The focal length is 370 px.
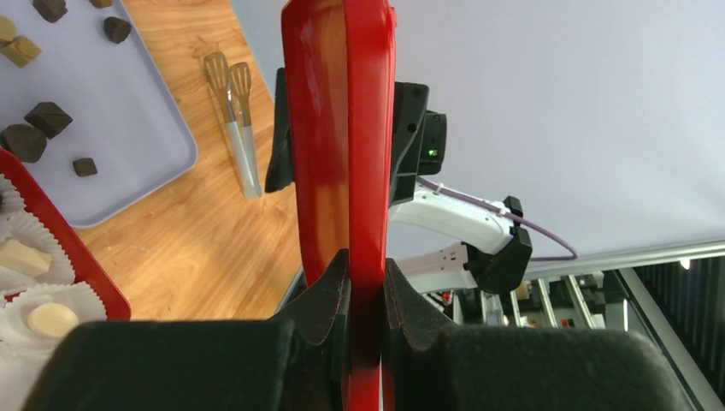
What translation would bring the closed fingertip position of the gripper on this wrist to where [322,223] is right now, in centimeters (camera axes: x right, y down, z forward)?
(-1.9, -1.2, 1.1)

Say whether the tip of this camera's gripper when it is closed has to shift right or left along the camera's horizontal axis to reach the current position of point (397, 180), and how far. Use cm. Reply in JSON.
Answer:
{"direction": "right", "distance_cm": 2.6}

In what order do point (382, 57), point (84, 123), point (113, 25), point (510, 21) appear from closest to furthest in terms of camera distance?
1. point (382, 57)
2. point (84, 123)
3. point (113, 25)
4. point (510, 21)

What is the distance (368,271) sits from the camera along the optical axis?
105mm

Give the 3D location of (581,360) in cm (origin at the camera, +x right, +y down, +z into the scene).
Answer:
(1.8, 1.3, 3.2)

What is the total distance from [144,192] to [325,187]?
1.243 feet

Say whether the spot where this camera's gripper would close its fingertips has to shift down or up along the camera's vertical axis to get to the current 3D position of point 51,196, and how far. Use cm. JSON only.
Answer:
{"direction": "up", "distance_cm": 3.1}

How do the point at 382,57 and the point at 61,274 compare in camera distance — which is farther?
the point at 61,274

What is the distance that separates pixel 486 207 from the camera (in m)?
0.509

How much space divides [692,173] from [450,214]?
660 millimetres

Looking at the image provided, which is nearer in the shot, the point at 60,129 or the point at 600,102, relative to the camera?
the point at 60,129

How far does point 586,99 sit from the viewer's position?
0.736 meters

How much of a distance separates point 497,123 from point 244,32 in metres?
0.574

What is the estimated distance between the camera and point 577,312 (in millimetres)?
3474

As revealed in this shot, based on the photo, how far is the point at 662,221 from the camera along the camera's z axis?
2.775 ft

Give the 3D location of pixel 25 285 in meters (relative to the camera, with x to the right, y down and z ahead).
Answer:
(-0.284, 0.063, 0.301)

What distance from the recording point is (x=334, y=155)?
0.454 ft

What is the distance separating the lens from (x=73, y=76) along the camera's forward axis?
38.9 centimetres

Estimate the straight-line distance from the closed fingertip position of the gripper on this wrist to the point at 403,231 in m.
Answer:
0.836

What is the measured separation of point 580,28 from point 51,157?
0.819 metres

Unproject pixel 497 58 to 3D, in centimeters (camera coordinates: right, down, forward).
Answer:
(25.3, -29.8, 72.6)

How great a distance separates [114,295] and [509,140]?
29.62 inches

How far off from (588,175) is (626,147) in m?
0.089

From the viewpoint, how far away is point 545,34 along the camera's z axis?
689 millimetres

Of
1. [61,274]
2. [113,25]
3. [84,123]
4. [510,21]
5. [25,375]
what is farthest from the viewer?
[510,21]

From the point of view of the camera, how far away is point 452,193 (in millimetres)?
499

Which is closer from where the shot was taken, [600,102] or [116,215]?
[116,215]
